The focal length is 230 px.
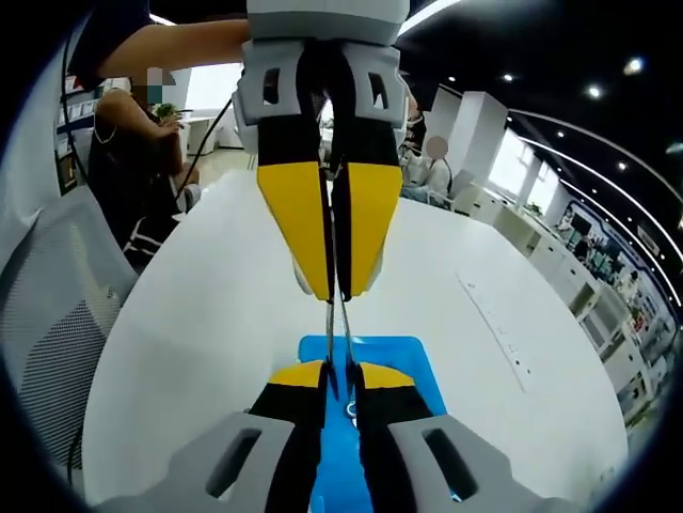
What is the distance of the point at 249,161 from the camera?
3.189 metres

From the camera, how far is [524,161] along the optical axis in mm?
3628

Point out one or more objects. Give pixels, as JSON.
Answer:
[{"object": "thin tweezers", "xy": [330, 322]}]

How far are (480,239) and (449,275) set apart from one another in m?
0.388

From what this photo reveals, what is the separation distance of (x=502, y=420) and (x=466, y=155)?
4.168m

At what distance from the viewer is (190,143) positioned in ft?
9.292

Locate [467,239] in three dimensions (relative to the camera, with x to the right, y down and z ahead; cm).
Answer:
(40.8, -7.0, 65.8)

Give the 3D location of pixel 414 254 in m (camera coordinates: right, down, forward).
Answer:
(0.152, -0.014, 0.466)

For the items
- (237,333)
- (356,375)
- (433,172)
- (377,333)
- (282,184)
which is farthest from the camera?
(433,172)

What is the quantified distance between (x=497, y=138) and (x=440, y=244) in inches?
167.95

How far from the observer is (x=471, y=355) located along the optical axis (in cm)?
27.5

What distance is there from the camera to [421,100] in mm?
1408

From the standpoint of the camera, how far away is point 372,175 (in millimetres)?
74

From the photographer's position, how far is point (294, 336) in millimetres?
241

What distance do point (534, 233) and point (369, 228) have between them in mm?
3281

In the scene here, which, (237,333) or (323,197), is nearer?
(323,197)

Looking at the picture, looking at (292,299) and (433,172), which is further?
(433,172)

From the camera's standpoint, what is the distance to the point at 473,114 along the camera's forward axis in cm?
289.4
